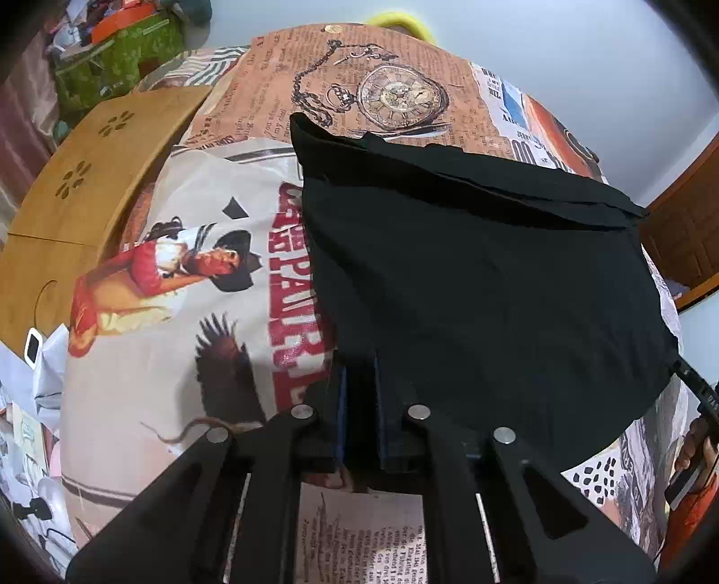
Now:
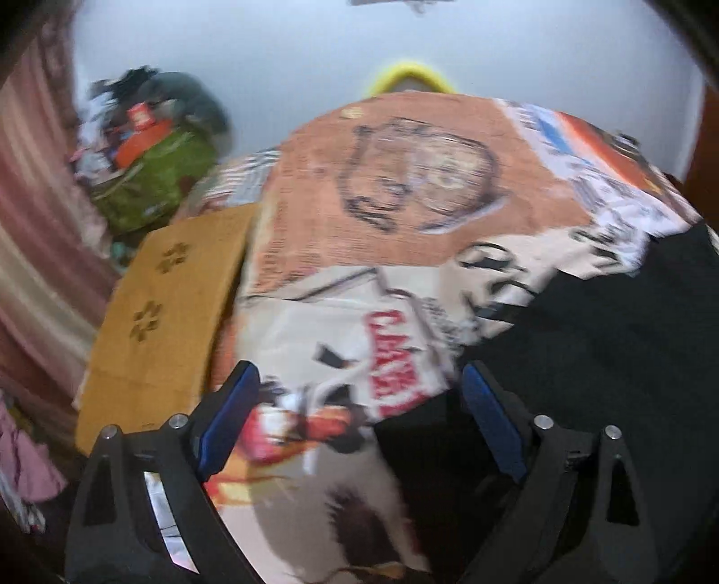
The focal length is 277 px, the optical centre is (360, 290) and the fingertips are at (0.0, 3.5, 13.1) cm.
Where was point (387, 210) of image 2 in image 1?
[330, 109]
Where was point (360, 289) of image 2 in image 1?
[282, 162]
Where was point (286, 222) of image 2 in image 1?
[233, 98]
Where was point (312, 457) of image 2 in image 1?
[194, 291]
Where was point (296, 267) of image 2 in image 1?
[229, 133]
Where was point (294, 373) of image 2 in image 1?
[199, 218]
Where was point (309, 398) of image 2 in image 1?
[204, 236]
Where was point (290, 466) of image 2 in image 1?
[171, 298]
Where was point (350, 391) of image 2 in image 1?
[244, 238]
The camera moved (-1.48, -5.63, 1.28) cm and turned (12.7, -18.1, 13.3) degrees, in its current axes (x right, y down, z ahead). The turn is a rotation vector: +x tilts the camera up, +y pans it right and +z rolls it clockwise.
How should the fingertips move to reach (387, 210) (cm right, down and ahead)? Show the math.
Match in image 1: (330, 109)
Lens distortion: too large to triangulate
Depth by eye ~ 32.5 cm
Right of the camera ~ 3.3 cm
Down from the camera ~ -9.7 cm
From the fingertips = (right, down, depth) - fingertips = (3.3, -9.7, 32.5) - (0.0, 3.5, 13.1) = (3.3, -13.2, 19.4) cm
If I closed now, would that point be between the fingertips? no
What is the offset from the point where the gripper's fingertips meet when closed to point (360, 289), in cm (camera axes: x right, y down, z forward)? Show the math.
Match in image 1: (282, 162)
Lens distortion: too large to triangulate
Depth by eye ~ 27.3 cm
Right of the camera = (x - centre x) * depth / focal length = (360 - 360) * 27.3 / 277 = 0.0 cm
Down from the camera = (y - centre y) * depth / focal length = (289 - 290) * 27.3 / 277 = -0.1 cm
From the fingertips = (right, down, depth) - fingertips = (0.0, -0.1, 27.3) - (0.0, 3.5, 13.1) = (0.0, -3.6, 14.2) cm
If I closed now, would that point be between the fingertips? no
